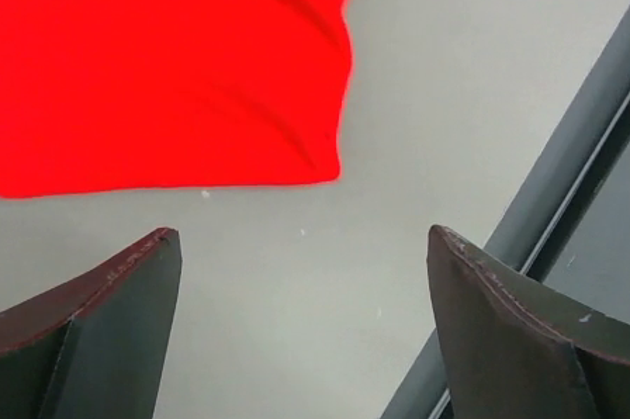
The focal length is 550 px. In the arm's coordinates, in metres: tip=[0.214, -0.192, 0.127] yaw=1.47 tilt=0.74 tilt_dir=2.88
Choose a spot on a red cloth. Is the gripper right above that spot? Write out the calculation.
Red cloth: pixel (99, 11)
Where the gripper would land: (272, 178)
Offset right in the picture: about -0.073 m
Offset up in the picture: about 0.075 m
Picture right, in the arm's axes = (cos(yaw), sin(yaw)) = (cos(1.47), sin(1.47)) = (0.101, 0.995)
Picture up, in the arm's axes = (-sin(yaw), cos(yaw)) = (-0.995, 0.101)
Move = offset right * picture right + offset up * picture up = -0.073 * (0.101, 0.995) + 0.075 * (-0.995, 0.101) = (-0.082, -0.065) m
Target = tip + move = (0.214, -0.192) + (-0.082, -0.065) = (0.132, -0.257) m
Distance to move = sqrt((-0.082)^2 + (-0.065)^2) = 0.105 m
Lined up (within 0.02 m)? 0.105 >= 0.02, so no
